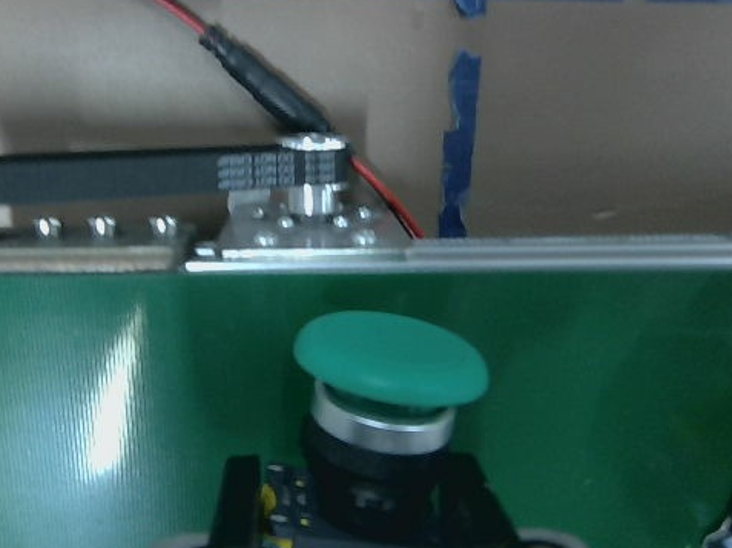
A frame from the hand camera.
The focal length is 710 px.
Based on the wrist camera, what up or down move of the end effector aligns it with the green button (centimeters)? Answer: 3.6 centimeters up
